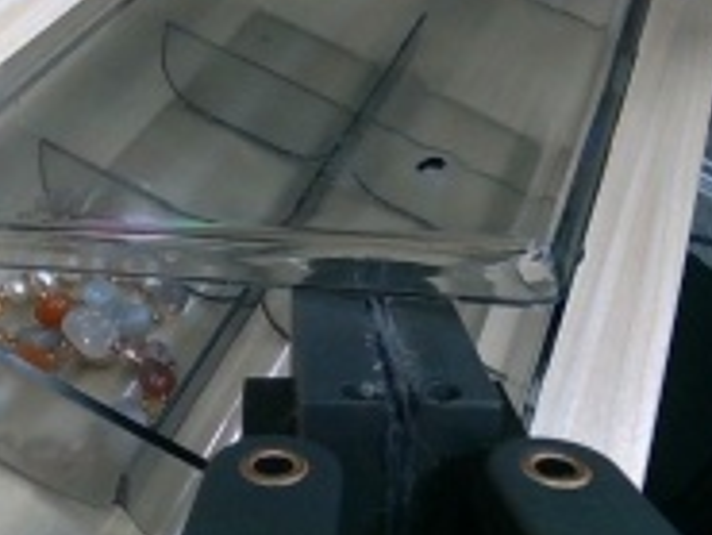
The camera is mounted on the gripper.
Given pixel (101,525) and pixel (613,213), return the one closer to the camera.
Pixel (101,525).
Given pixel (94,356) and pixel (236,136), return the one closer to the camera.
Pixel (94,356).
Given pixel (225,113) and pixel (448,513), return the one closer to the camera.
Pixel (448,513).
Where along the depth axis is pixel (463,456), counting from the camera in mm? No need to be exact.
Around 78 millimetres.
